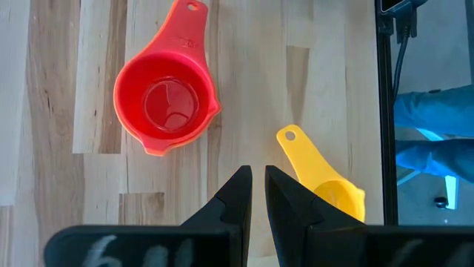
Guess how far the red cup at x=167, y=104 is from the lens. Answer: Roughly 24.5 cm from the viewpoint.
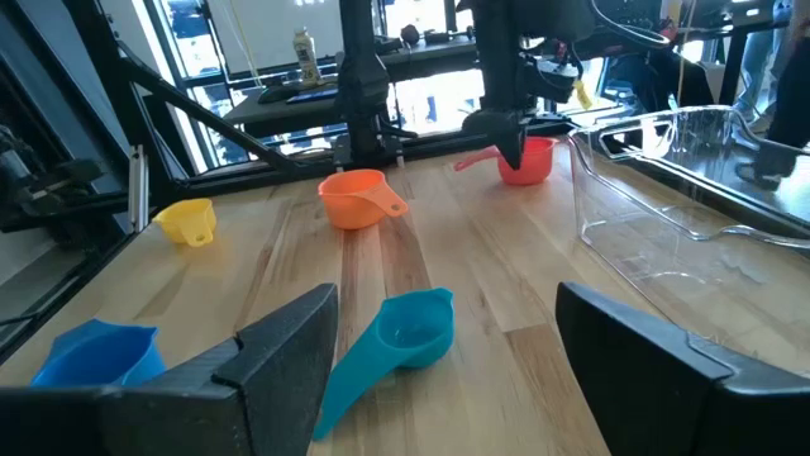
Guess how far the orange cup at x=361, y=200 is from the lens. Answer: Roughly 49.3 cm from the viewpoint.
